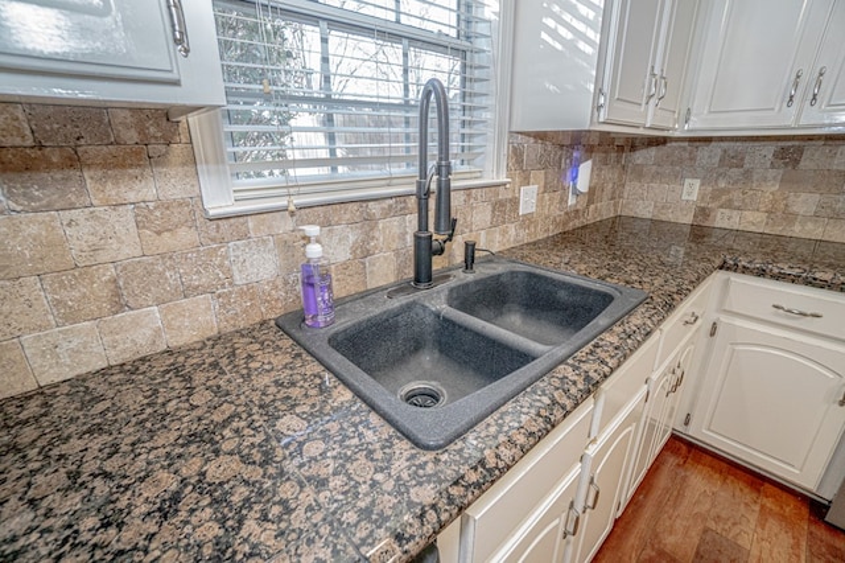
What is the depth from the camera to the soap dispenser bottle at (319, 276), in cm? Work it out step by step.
Opposite edges: (312, 225), (319, 328)
Physical span across the view ~ 23.1 cm
Span in pixels = sqrt((319 - 312)**2 + (328 - 225)**2) = 103 px
Focal length ~ 370 px
Distance from the camera = focal length * physical span / span in pixels = 370 * 23.1 / 103 = 83.0 cm
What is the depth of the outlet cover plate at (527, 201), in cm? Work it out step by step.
Opposite edges: (528, 185), (527, 214)
Physical span across the view ~ 12.0 cm
Span in pixels = sqrt((528 - 527)**2 + (214 - 185)**2) = 29 px
Distance from the camera = focal length * physical span / span in pixels = 370 * 12.0 / 29 = 153.1 cm
